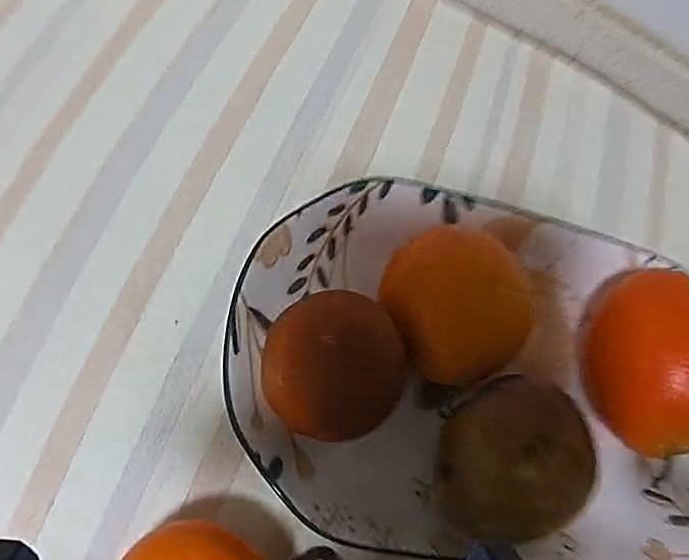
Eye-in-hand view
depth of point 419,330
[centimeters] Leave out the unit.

23.0

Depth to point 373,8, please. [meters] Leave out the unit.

0.350

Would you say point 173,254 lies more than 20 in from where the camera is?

no

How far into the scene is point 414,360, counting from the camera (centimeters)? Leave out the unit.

23.5

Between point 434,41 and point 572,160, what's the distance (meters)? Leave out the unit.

0.105

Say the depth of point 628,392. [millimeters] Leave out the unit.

231

